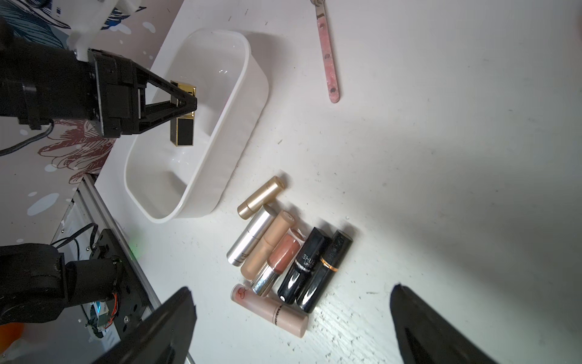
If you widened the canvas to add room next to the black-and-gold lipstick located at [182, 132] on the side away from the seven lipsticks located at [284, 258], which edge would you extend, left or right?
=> left
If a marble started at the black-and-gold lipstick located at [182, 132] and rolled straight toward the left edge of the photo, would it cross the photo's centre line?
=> no
